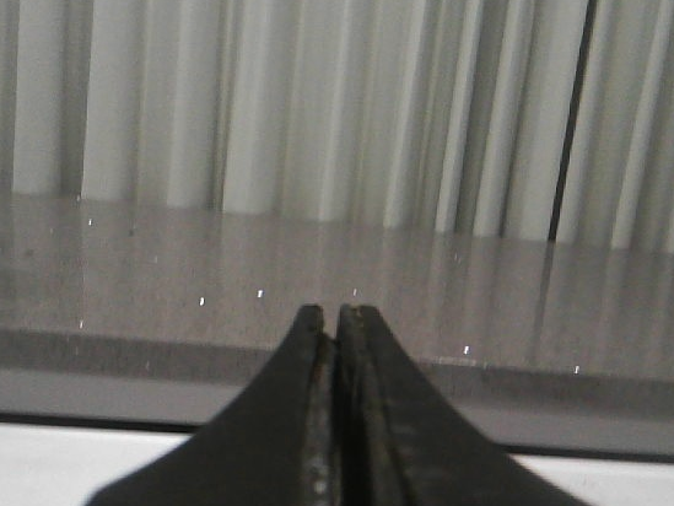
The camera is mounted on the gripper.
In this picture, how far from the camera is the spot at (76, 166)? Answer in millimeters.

1186mm.

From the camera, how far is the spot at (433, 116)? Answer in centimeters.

119.0cm.

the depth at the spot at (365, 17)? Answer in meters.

1.127m.

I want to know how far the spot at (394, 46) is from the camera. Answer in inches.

44.9in.

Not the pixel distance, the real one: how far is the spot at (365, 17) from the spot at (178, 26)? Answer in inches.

13.7in.

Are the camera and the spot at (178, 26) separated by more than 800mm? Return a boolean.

True

